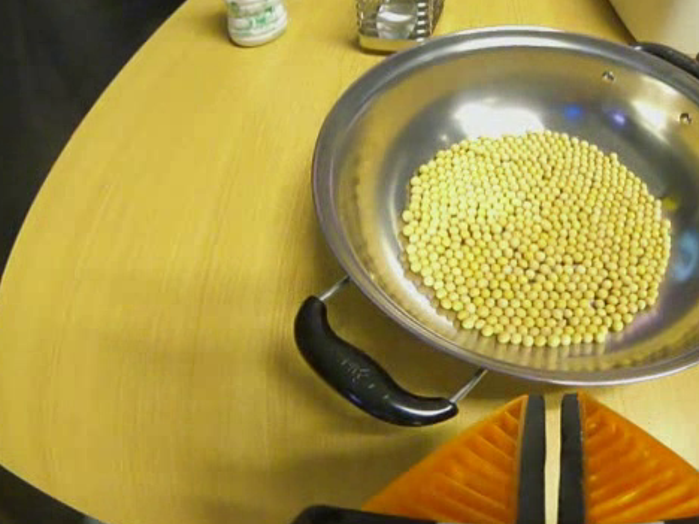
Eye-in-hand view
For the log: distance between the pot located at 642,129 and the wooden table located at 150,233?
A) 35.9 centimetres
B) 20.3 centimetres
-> A
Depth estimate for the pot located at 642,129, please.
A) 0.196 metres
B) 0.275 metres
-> B
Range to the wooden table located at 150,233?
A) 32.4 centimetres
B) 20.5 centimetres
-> A
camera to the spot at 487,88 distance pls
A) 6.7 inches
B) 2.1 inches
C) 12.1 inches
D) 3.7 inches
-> C
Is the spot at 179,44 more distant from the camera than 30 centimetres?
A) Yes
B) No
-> A
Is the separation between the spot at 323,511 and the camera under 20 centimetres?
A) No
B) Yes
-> B
